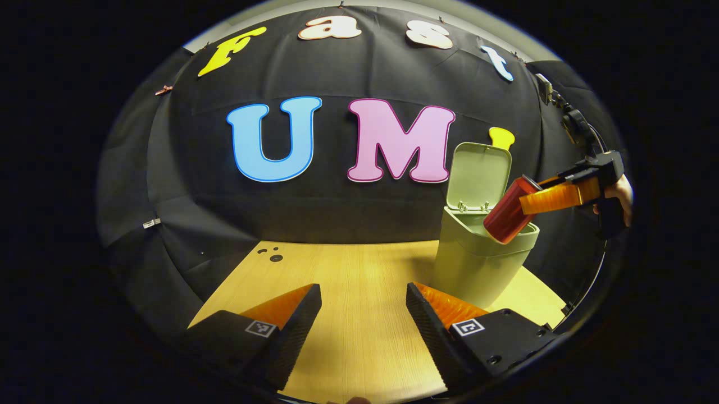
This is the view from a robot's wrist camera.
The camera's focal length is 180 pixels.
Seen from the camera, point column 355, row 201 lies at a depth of 589 mm.
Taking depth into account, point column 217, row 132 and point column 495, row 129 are 1009 mm apart.
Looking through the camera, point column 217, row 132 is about 401 mm away.
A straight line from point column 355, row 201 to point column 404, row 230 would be 233 mm long.
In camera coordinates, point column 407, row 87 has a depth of 424 mm.
